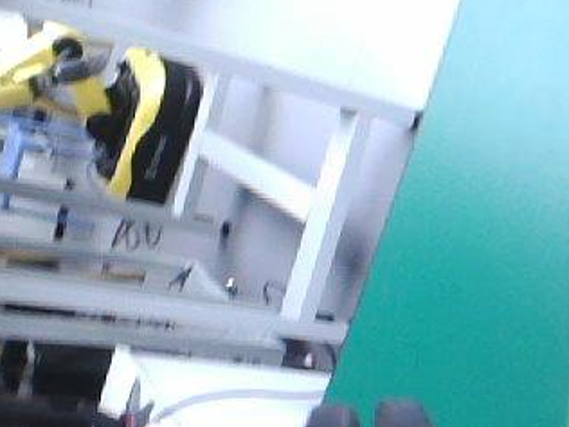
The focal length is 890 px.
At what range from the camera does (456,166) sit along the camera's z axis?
582 millimetres

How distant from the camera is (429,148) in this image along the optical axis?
0.613 metres

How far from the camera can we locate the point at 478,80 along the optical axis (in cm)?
58.2

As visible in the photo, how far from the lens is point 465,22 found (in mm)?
612
